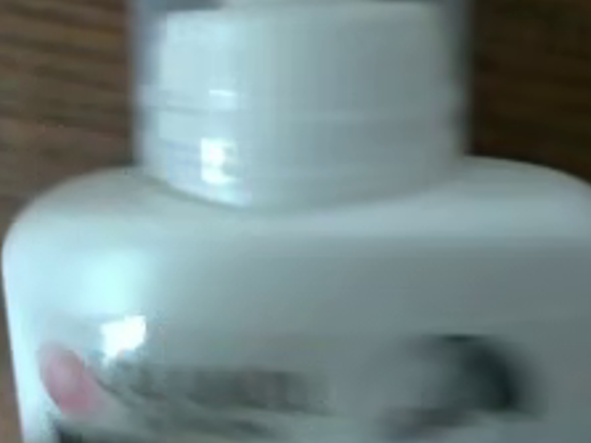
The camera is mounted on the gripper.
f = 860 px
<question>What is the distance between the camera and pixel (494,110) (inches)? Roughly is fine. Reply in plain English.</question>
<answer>The distance between the lens and pixel (494,110) is 4 inches.</answer>
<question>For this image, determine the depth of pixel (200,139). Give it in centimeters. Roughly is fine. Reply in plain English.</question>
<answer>Seen from the camera, pixel (200,139) lies at a depth of 8 centimeters.</answer>
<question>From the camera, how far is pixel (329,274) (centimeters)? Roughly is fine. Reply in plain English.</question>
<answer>The distance from the camera to pixel (329,274) is 7 centimeters.</answer>
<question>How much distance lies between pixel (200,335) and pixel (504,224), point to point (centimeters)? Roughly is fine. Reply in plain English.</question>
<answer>A straight line from pixel (200,335) to pixel (504,224) would be 3 centimeters long.</answer>
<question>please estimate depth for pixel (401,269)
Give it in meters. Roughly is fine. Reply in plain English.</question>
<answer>In camera coordinates, pixel (401,269) has a depth of 0.07 meters.</answer>
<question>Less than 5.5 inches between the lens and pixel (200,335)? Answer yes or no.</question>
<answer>Yes</answer>
